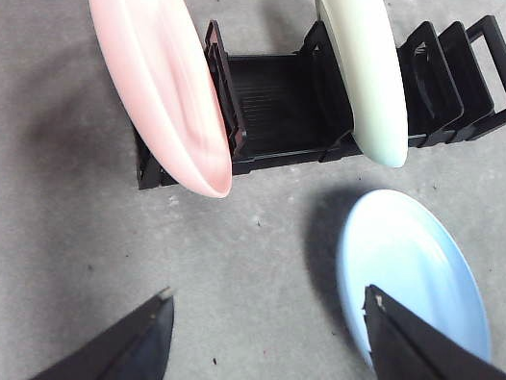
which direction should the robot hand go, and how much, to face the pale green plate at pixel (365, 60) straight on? Right 6.1 centimeters, up 5.4 centimeters
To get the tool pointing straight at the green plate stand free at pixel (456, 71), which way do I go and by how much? Right 19.9 centimeters, up 3.1 centimeters
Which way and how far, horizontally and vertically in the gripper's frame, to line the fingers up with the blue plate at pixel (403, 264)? Right 13.4 centimeters, down 14.9 centimeters
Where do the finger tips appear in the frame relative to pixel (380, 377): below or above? Above
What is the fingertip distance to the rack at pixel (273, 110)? 33.5 centimeters
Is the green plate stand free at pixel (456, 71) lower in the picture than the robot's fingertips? No
